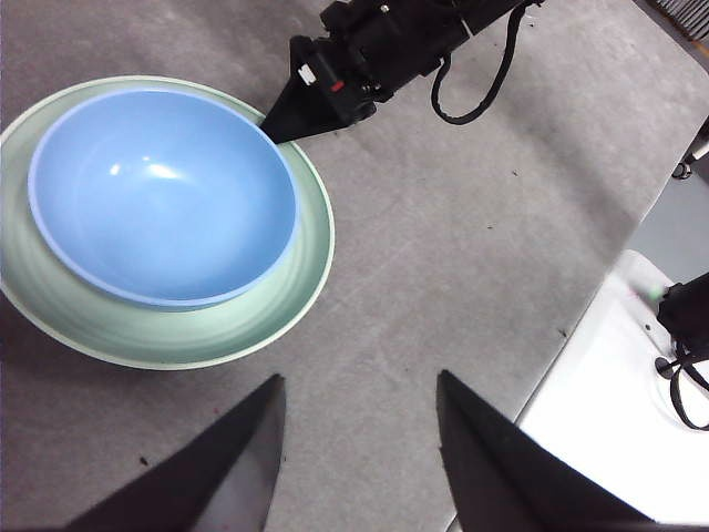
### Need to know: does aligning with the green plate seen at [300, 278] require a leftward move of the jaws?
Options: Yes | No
Yes

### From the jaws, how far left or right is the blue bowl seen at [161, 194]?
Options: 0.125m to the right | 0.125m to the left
0.125m to the left

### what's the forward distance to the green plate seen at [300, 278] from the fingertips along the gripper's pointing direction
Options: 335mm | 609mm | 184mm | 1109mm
184mm

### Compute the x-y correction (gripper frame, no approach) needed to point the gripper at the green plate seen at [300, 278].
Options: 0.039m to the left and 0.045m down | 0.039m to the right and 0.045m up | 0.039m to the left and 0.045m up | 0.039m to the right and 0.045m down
0.039m to the left and 0.045m down

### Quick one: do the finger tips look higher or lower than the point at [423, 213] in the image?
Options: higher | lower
lower

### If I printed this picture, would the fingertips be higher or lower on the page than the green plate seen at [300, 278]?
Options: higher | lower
lower

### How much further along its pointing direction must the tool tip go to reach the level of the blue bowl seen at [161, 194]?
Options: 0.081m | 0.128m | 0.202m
0.202m

